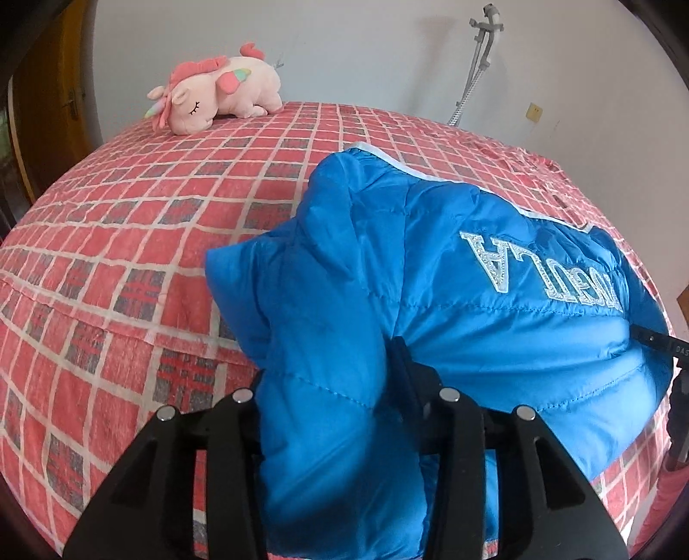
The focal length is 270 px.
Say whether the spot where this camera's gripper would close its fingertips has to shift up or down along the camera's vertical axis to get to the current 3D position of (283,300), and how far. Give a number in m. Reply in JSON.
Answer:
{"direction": "up", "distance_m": 0.028}

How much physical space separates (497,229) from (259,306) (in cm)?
17.0

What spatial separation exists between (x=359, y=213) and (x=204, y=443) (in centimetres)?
13.2

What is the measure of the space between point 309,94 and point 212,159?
0.90m

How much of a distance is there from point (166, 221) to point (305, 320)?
0.21m

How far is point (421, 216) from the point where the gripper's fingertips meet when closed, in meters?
0.09

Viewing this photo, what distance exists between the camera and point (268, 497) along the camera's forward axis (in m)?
0.06

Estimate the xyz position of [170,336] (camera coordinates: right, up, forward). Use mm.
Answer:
(-111, -34, 139)

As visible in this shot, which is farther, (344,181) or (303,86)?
(303,86)

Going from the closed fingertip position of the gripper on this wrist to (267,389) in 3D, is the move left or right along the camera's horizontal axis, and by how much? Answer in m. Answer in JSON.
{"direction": "left", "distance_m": 0.026}

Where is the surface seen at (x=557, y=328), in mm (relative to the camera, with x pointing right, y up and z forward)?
(130, -28, 122)

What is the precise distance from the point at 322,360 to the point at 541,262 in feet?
0.59

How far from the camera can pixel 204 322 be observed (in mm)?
150

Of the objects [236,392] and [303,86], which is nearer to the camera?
[236,392]

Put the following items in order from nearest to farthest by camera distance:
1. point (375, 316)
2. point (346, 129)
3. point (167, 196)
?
point (375, 316) → point (167, 196) → point (346, 129)

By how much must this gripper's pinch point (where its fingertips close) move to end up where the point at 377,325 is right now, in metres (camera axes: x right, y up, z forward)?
(0.013, 0.017, -0.021)

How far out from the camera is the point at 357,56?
79.0 centimetres

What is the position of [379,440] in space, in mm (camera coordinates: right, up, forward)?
(12, -57, 84)

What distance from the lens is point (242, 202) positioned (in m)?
0.24

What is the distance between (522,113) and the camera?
888 mm

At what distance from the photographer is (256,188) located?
260 mm

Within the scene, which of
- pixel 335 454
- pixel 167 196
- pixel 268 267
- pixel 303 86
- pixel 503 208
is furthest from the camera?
pixel 303 86

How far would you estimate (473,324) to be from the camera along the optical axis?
12.2 centimetres

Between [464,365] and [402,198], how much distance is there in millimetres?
110

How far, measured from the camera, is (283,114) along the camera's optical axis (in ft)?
1.63

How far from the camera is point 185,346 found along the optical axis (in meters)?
0.14

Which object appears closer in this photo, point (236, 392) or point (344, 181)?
point (236, 392)
